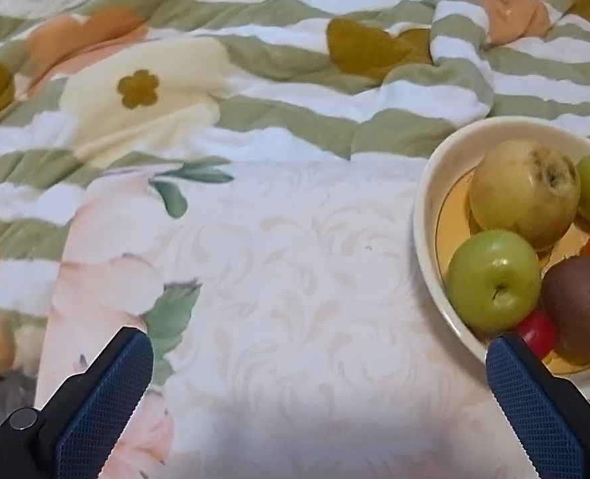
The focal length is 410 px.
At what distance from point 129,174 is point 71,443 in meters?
0.263

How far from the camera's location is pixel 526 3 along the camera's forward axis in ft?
2.183

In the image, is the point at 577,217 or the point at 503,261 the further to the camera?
the point at 577,217

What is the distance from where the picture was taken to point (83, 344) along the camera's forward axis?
0.229 metres

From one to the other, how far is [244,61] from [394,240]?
449 mm

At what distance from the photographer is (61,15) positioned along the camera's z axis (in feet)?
1.982

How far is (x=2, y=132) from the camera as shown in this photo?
59.6 centimetres

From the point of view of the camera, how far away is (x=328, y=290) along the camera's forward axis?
243 mm

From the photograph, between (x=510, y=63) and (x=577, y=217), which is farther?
(x=510, y=63)

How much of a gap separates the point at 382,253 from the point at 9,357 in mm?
516

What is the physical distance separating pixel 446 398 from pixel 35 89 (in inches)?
30.93

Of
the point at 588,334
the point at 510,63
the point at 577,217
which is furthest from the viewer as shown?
the point at 510,63

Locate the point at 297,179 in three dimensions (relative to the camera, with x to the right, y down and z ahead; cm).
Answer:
(0.2, -4.2, 28.6)

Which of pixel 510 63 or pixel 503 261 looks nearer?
pixel 503 261

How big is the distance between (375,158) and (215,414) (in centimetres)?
35.2

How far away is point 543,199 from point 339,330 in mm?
137

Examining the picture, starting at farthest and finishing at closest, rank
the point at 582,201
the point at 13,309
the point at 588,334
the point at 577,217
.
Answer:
the point at 13,309, the point at 577,217, the point at 582,201, the point at 588,334

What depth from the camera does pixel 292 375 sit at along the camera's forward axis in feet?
0.720

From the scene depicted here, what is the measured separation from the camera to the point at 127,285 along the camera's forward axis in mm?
248

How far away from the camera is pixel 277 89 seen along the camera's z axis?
58.8 cm

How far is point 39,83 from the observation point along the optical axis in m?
0.618

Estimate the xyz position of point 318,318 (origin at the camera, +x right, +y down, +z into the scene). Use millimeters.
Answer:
(13, 46, 235)

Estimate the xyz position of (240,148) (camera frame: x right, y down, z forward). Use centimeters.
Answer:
(-7.1, -11.7, 52.6)
